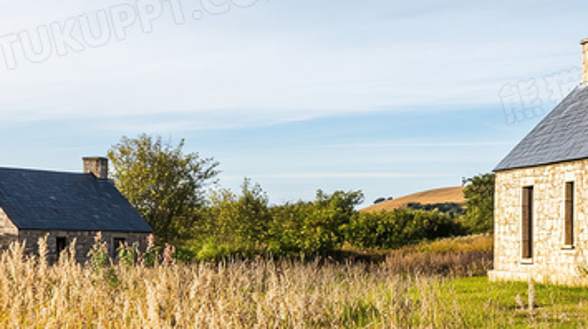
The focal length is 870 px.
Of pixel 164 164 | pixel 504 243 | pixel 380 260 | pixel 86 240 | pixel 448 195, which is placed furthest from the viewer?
pixel 448 195

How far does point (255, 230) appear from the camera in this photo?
104ft

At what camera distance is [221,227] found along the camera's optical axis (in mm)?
41020

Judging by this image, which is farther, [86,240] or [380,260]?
[86,240]

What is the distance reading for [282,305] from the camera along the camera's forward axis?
5255 millimetres

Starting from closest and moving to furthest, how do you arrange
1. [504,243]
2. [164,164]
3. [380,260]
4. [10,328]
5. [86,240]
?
[10,328] → [504,243] → [380,260] → [86,240] → [164,164]

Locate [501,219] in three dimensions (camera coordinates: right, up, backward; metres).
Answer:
(5.28, -1.39, -21.77)

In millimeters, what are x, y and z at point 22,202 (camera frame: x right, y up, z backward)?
(-10101, -1448, -33849)

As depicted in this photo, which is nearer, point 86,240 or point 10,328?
point 10,328

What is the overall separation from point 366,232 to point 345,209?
130cm

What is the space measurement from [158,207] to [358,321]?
39845mm

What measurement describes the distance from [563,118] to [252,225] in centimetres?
1393

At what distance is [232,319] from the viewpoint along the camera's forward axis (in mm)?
5050

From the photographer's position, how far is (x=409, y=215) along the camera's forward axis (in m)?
35.6

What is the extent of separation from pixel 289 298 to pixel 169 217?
1678 inches

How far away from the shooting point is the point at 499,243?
21.8m

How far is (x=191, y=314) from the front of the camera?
556cm

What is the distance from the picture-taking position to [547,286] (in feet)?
56.0

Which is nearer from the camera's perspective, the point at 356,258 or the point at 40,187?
the point at 356,258

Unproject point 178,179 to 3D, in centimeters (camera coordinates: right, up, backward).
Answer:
(-618, -82, -4795)

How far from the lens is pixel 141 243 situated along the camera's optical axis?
3764cm

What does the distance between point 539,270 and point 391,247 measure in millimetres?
13236

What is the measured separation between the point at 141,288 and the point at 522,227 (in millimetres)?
13977
